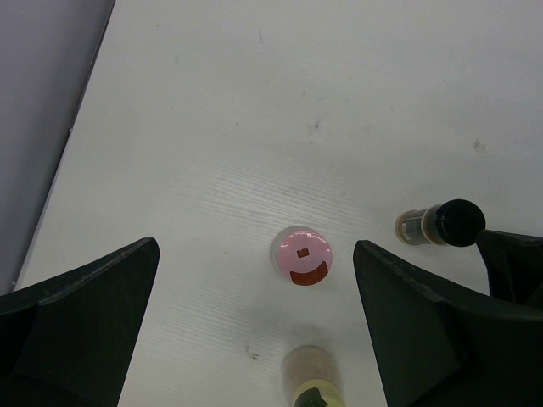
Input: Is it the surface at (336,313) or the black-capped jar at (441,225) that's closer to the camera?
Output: The black-capped jar at (441,225) is closer to the camera.
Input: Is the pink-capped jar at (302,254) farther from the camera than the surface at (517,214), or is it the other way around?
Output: The surface at (517,214) is further away.
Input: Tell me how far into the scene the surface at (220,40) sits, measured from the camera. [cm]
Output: Approximately 40.8 cm.
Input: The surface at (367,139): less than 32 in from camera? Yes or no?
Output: Yes.
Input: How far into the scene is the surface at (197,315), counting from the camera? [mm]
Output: 376 mm from the camera.
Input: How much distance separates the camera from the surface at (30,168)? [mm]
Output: Approximately 407 mm.
